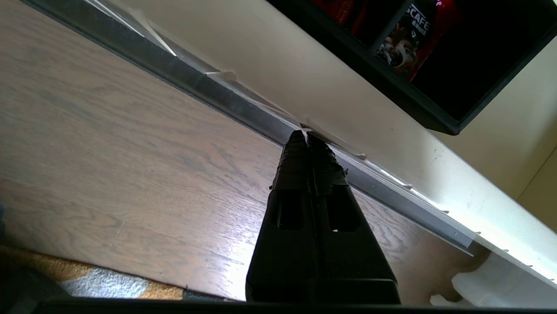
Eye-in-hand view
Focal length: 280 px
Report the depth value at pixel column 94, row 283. 0.488 m
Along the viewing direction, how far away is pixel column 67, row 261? 0.470 m
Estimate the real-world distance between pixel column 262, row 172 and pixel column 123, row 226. 0.261 m
